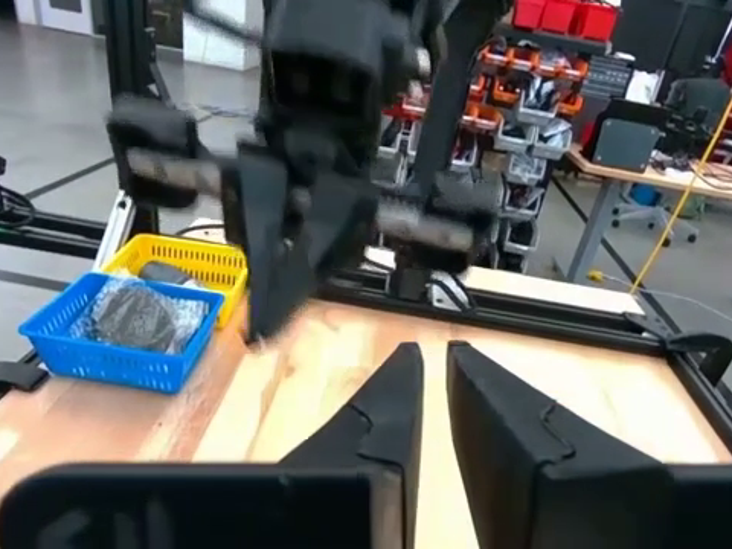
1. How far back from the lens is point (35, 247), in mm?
666 mm from the camera.
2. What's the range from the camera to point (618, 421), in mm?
About 522 mm.
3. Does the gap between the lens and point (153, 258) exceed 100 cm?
no
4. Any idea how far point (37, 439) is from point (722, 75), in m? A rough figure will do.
I'd say 4.63 m.
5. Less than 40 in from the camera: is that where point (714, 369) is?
yes
